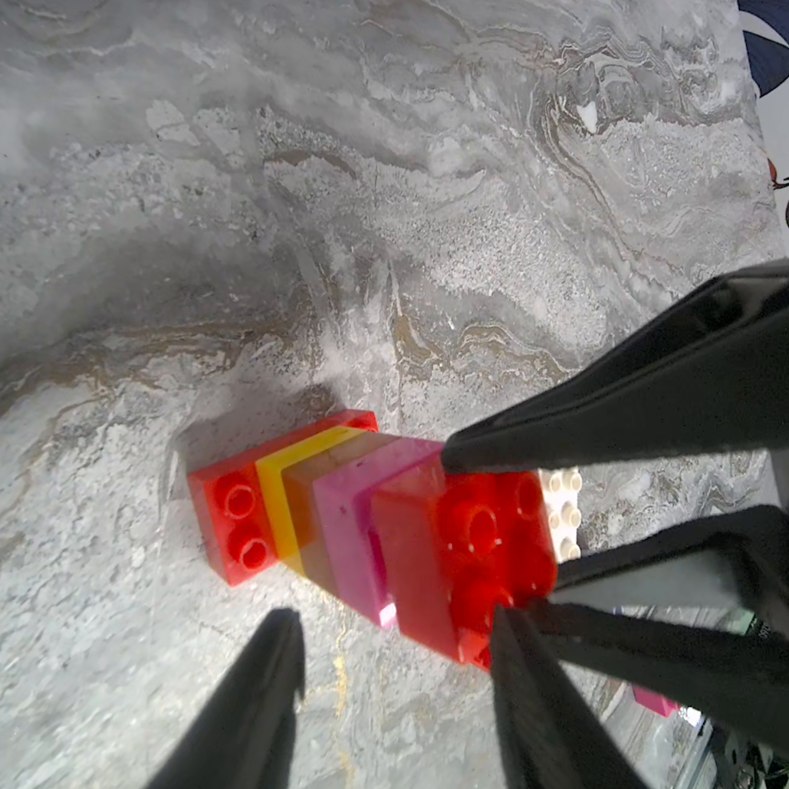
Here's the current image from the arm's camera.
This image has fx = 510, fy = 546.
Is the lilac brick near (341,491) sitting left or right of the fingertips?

Left.

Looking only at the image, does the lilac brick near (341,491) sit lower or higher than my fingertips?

Higher.

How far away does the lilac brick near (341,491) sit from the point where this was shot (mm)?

~131 mm.

